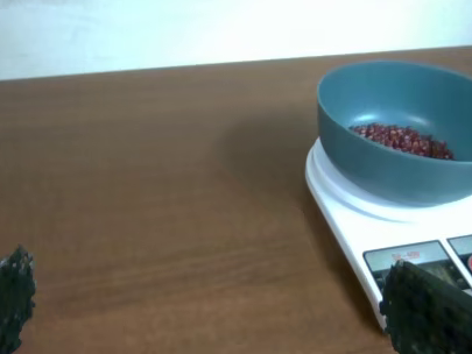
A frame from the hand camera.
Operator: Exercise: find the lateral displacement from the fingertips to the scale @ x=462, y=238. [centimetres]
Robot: 20.0 right
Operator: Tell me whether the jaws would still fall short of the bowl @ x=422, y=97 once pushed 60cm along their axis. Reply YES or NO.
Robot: NO
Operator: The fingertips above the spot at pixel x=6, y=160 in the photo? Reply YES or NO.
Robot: NO
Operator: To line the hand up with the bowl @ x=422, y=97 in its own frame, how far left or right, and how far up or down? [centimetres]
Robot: 21.2 right, 5.3 down
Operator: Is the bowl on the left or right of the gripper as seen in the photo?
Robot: right
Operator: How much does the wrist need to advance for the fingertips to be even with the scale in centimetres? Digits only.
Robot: 16.9
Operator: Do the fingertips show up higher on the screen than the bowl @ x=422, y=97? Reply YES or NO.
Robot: NO
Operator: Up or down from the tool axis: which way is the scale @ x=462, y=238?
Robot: down
